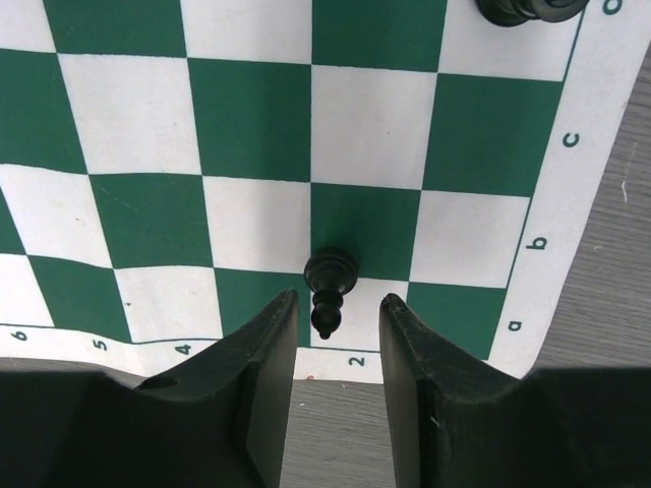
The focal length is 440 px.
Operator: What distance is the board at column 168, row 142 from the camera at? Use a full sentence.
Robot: In this image, the depth of the board is roughly 143 millimetres.
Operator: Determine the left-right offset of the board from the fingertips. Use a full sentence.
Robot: The off-center distance of the board from the gripper centerline is 54 millimetres to the left.
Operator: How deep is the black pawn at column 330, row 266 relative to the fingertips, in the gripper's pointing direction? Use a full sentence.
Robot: Measured along the approach axis, the fingertips are short of the black pawn at column 330, row 266 by 13 millimetres.
